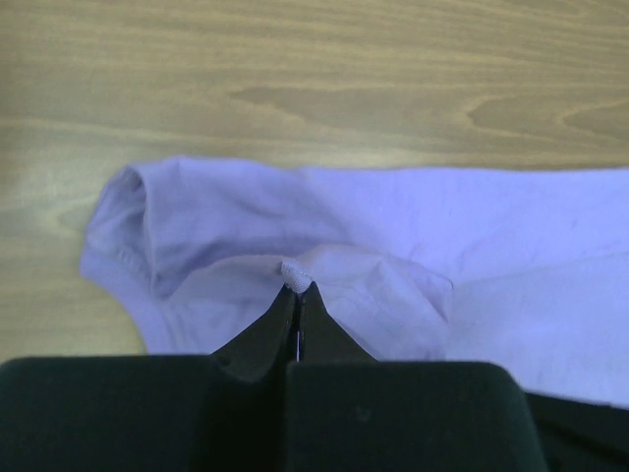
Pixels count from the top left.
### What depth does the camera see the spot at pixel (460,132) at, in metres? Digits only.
0.310

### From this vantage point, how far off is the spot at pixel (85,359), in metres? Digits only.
0.034

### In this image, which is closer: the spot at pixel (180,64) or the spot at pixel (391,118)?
spot at pixel (180,64)

